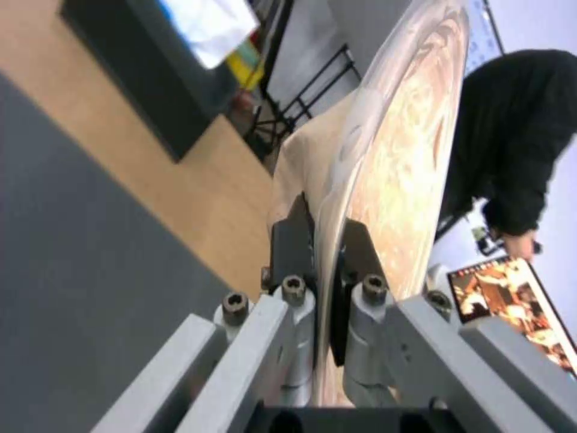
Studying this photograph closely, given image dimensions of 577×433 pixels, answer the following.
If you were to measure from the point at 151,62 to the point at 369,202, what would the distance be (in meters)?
0.321

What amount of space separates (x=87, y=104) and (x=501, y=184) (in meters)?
1.087

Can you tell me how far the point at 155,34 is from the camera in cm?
35.3

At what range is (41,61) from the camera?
0.320 metres

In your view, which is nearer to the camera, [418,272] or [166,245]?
[418,272]

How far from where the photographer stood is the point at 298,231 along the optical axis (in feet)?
0.407

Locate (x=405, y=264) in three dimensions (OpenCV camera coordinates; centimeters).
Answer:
(7.6, 2.2, 18.9)

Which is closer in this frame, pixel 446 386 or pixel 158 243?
pixel 446 386

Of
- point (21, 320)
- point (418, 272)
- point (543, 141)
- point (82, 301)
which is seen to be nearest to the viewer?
point (418, 272)

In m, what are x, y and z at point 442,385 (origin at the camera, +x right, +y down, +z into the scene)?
(0.036, 0.029, 0.068)

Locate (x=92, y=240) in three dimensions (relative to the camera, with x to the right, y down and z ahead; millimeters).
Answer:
(-197, 16, 293)

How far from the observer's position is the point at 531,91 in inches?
34.13

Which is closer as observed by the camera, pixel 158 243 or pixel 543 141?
pixel 158 243

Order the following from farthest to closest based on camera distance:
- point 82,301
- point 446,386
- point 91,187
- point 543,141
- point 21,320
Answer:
point 543,141, point 91,187, point 82,301, point 21,320, point 446,386

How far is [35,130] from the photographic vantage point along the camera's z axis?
0.288 m

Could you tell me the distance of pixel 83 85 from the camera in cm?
35.2

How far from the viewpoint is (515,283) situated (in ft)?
4.802

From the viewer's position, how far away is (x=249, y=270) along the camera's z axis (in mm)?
470

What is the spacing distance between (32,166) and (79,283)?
95 mm

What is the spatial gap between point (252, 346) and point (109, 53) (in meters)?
0.409

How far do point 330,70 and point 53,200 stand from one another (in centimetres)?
243.9

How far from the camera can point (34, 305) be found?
0.239m

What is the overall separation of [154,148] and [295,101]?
2332 millimetres
